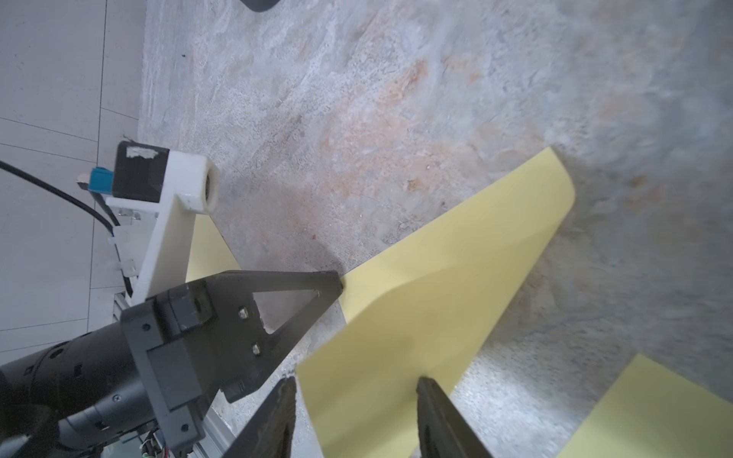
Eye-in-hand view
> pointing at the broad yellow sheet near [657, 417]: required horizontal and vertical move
115 millimeters right, then 10 millimeters down
